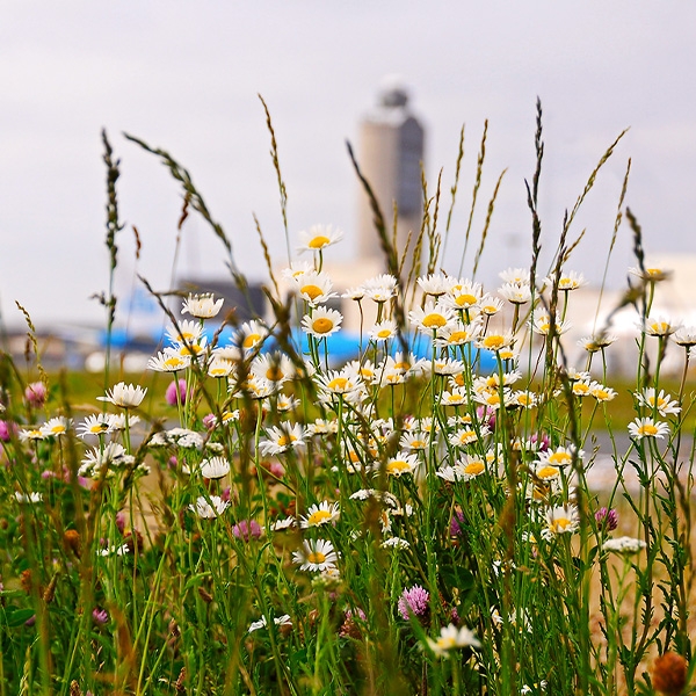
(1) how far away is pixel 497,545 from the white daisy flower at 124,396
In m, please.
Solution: I'd say 0.38 m.
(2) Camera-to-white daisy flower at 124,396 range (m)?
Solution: That's 1.43 m.
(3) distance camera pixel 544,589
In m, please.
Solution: 1.44 m from the camera.
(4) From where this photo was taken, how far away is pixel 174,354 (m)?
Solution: The camera is 1.44 m from pixel 174,354.
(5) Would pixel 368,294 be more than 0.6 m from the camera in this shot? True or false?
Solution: True
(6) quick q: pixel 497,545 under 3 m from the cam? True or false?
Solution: True
